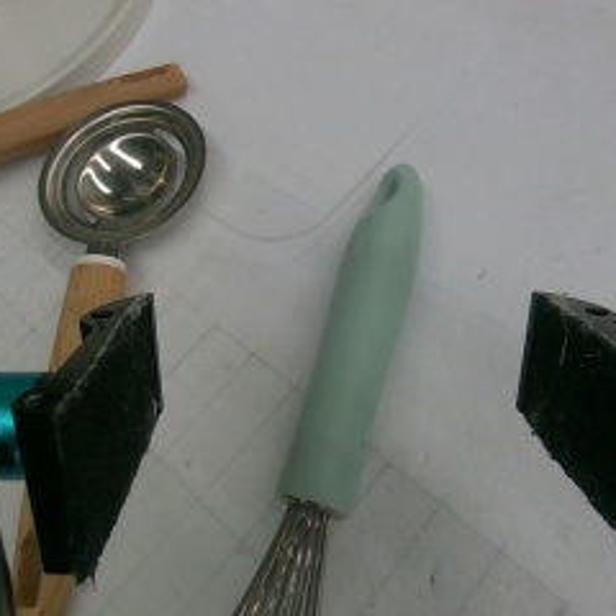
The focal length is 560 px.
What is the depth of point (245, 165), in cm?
23.3
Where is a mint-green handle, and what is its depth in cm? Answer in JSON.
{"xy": [322, 473], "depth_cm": 14.7}
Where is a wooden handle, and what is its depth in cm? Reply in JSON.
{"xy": [16, 134], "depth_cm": 24.1}
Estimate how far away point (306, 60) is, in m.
0.254
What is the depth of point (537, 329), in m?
0.102
